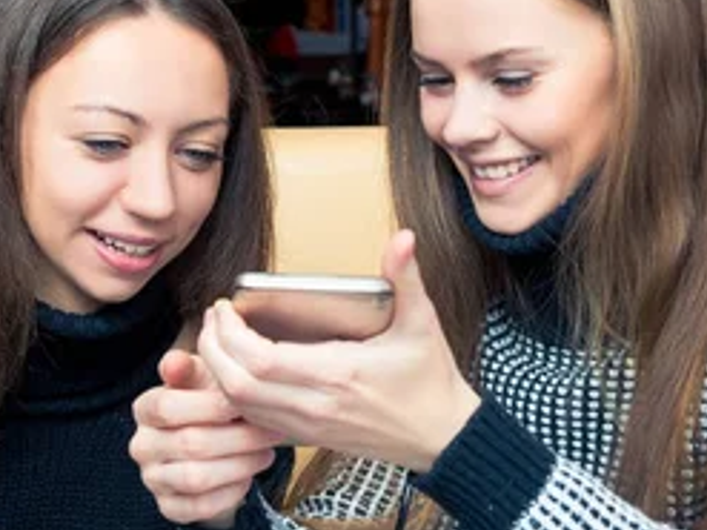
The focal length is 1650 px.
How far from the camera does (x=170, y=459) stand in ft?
3.98

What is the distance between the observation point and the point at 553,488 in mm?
1095

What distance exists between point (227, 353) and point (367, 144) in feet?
3.52

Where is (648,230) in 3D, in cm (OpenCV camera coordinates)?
(25, -3, 144)

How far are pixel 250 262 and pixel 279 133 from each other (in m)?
0.55

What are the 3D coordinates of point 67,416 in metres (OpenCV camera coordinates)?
(-0.28, 0.15, 1.63)

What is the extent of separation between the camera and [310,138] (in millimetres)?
2115

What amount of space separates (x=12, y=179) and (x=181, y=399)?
454mm

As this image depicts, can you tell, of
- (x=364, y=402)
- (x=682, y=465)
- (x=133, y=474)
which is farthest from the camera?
(x=133, y=474)

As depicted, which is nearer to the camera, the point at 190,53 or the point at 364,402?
the point at 364,402

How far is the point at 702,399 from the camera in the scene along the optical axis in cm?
139

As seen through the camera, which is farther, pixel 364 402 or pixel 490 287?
pixel 490 287

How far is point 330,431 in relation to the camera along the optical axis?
107 cm

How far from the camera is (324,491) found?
1601mm

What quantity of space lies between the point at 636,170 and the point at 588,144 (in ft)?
0.16

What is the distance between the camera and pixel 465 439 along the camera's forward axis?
108cm

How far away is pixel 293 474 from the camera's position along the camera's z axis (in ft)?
6.11

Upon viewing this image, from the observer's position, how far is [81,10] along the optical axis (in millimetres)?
1541

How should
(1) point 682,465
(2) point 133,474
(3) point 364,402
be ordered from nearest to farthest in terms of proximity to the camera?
1. (3) point 364,402
2. (1) point 682,465
3. (2) point 133,474

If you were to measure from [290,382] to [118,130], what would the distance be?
51 cm

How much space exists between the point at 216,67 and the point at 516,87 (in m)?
0.31

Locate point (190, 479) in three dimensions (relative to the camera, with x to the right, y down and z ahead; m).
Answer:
(-0.12, 0.16, 1.21)

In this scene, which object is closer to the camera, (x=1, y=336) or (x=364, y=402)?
(x=364, y=402)
